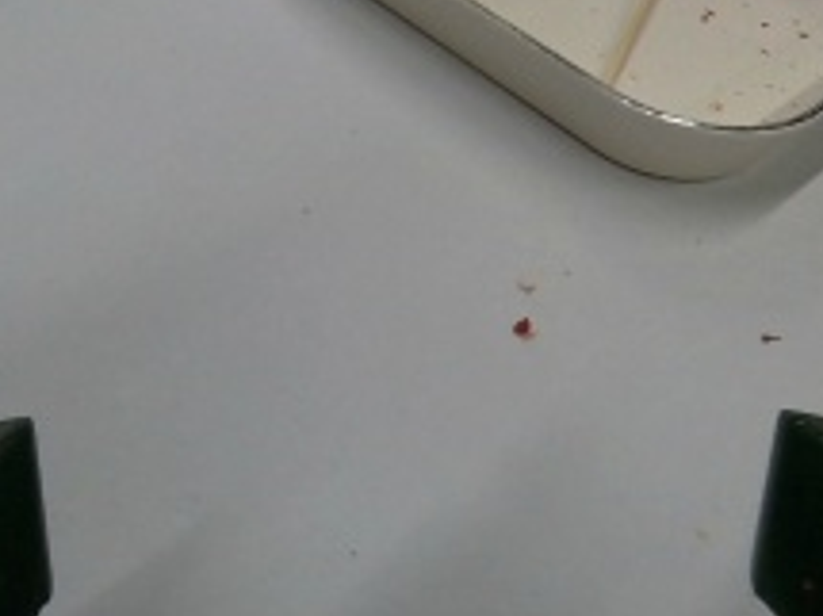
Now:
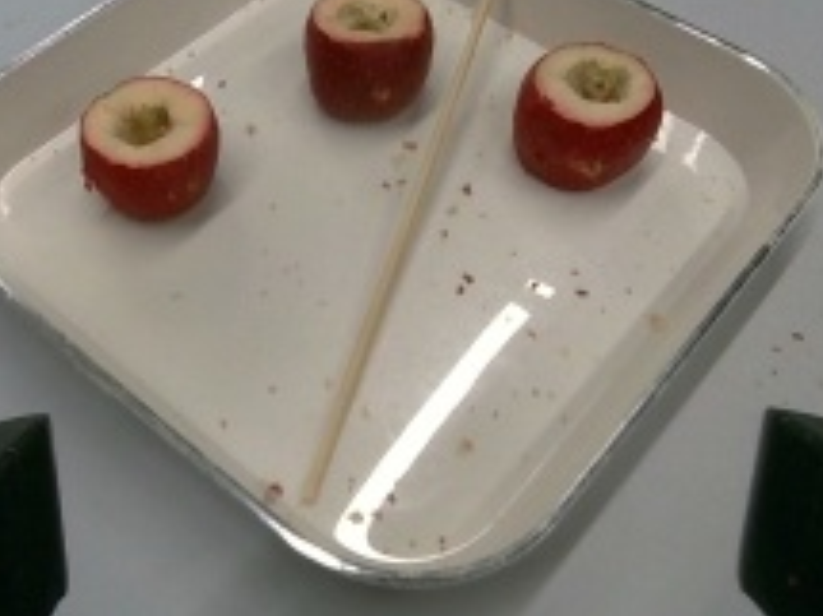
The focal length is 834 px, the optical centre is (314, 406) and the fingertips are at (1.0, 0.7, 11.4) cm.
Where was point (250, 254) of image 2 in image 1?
out of view
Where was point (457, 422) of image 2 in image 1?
[704, 94]
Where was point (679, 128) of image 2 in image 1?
out of view
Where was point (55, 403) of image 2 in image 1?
[402, 74]
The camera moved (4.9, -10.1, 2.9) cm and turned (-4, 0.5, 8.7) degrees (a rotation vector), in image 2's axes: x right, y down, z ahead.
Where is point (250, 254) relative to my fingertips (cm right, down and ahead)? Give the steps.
Same point in image 1: out of view, so can't triangulate
Depth by eye ~ 17.6 cm
Right of the camera = (x - centre x) * depth / focal length = (250 - 314) * 17.6 / 834 = -1.4 cm
Down from the camera = (y - centre y) * depth / focal length = (254 - 406) * 17.6 / 834 = -3.2 cm
From the fingertips = (right, down, depth) - fingertips = (-1.4, -3.2, 17.6) - (1.0, 0.7, 11.4) = (-2.4, -3.9, 6.2) cm
Between the fingers? no
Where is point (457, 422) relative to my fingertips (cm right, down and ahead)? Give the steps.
Same point in image 1: (704, 94)
Lens distortion: small
Without the rotation = (704, 94) rotated by (4, -0.5, -8.7) degrees = (650, -30)
Shift in y = -30 - 422 = -452 px
Pixels from centre = -30 - 406 = -436 px
Depth = (focal length * move down - pixels from centre * move ahead) / shift = (834 * (-10.1) - (-436) * 2.9) / (-452) = (-8423.4 - (-1264.4)) / (-452) = -7159 / (-452) = 15.8 cm
Right of the camera = (x - centre x) * depth / focal length = (457 - 314) * 15.8 / 834 = 2.7 cm
Down from the camera = (y - centre y) * depth / focal length = (422 - 406) * 15.8 / 834 = 0.3 cm
From the fingertips = (right, down, depth) - fingertips = (2.7, 0.3, 15.8) - (1.0, 0.7, 11.4) = (1.7, -0.4, 4.4) cm
Between the fingers? no
